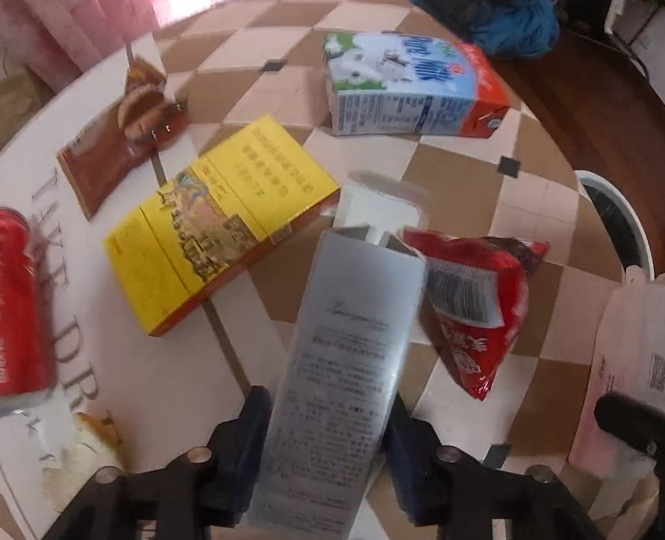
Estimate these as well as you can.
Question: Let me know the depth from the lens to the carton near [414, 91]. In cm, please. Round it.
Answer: 11 centimetres

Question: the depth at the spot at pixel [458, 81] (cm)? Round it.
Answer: 11 centimetres

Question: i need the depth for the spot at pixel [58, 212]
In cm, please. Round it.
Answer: 13 centimetres

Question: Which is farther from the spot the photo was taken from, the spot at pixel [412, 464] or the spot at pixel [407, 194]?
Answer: the spot at pixel [407, 194]

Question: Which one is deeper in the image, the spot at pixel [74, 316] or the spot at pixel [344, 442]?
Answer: the spot at pixel [74, 316]

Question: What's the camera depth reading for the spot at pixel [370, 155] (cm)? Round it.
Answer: 13 centimetres

